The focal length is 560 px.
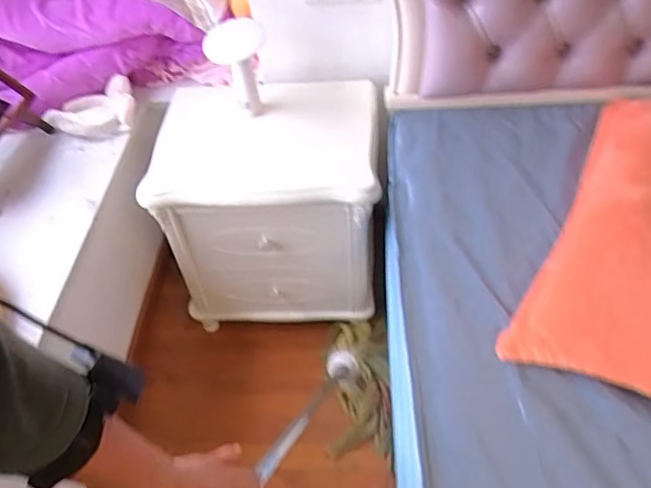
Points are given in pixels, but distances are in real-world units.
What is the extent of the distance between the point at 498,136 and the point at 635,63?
0.343m

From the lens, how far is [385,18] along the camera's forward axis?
117.8 cm

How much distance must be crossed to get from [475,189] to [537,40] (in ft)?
1.096

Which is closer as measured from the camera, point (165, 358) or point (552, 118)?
point (552, 118)

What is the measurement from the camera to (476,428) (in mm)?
839

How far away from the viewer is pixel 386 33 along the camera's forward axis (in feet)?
3.982

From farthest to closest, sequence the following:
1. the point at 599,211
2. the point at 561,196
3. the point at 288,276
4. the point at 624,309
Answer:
1. the point at 288,276
2. the point at 561,196
3. the point at 599,211
4. the point at 624,309

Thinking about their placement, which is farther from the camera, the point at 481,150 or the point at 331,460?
the point at 331,460

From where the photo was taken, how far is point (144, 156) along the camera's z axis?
1.262 meters

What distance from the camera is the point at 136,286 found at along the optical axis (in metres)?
1.249

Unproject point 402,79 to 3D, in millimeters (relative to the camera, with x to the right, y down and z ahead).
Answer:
(181, -385, 1309)

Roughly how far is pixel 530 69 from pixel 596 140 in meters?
0.203

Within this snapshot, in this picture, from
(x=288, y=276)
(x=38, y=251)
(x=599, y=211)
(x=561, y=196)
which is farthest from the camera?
(x=288, y=276)

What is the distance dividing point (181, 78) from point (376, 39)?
0.508 meters

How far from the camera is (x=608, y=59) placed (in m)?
1.137

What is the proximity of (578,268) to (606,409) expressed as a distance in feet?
0.702

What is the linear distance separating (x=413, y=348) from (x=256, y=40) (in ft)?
2.118

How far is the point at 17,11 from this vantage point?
1.301 metres

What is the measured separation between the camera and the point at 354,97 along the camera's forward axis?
126.1 centimetres

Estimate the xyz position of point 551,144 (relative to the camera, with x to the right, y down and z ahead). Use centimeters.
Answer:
(44.0, -19.4, 108.9)

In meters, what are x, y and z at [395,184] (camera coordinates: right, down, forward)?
(0.137, -0.117, 1.097)

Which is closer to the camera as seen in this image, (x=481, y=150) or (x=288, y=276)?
(x=481, y=150)

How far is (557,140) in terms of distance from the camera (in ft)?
3.613
